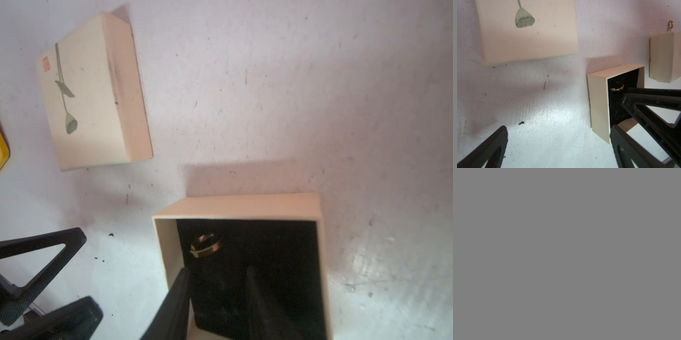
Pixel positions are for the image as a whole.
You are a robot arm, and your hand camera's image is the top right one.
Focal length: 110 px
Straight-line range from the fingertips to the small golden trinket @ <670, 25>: 341 mm.
